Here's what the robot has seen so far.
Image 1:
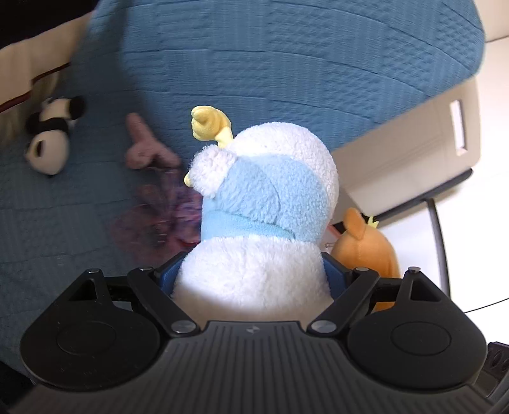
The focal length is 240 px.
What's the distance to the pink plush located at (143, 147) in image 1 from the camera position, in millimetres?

320

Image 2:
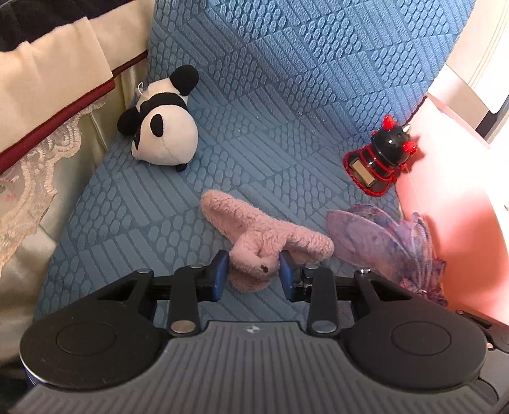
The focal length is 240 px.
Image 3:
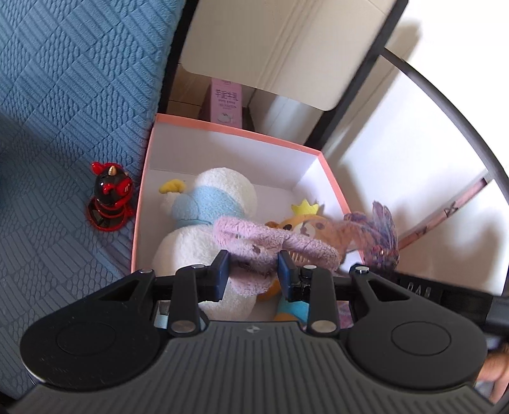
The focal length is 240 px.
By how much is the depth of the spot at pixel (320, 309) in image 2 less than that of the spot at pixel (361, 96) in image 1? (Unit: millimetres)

166

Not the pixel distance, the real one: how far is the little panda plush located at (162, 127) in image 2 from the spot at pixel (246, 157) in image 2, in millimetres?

104

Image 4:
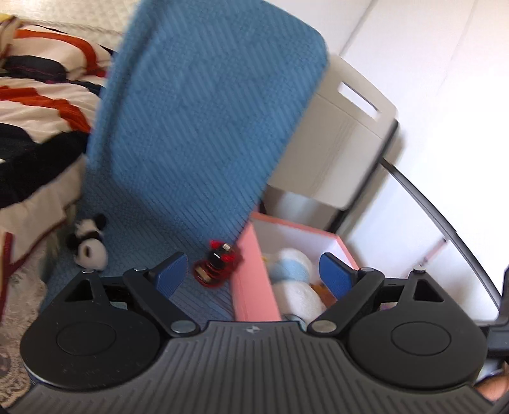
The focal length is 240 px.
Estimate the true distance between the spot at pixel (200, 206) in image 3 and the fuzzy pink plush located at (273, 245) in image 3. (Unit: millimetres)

159

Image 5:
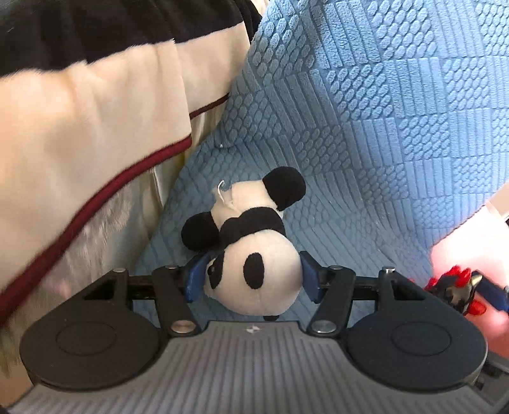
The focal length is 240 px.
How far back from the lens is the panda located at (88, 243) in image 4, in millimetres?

349

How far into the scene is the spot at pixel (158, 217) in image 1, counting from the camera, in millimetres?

350

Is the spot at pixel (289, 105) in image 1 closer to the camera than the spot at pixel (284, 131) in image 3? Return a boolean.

true

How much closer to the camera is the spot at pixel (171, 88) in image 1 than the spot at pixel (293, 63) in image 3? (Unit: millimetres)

82

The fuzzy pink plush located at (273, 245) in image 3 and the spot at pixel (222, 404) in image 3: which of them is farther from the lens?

fuzzy pink plush located at (273, 245) in image 3

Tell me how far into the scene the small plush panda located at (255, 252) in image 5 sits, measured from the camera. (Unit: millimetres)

127

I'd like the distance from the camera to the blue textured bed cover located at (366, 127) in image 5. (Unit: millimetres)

230

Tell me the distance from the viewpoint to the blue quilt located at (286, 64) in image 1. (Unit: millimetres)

226

